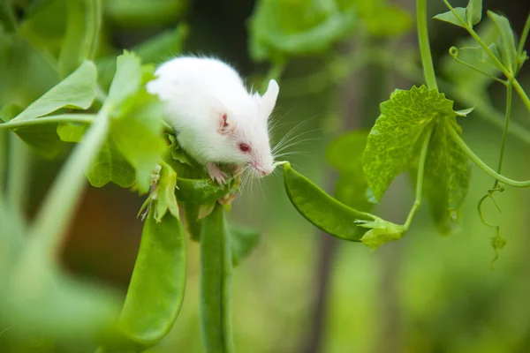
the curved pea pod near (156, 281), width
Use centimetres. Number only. 1.9
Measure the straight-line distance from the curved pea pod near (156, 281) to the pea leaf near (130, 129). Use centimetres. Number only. 6.3
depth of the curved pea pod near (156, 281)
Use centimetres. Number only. 33.8
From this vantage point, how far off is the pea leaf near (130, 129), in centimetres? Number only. 30.3
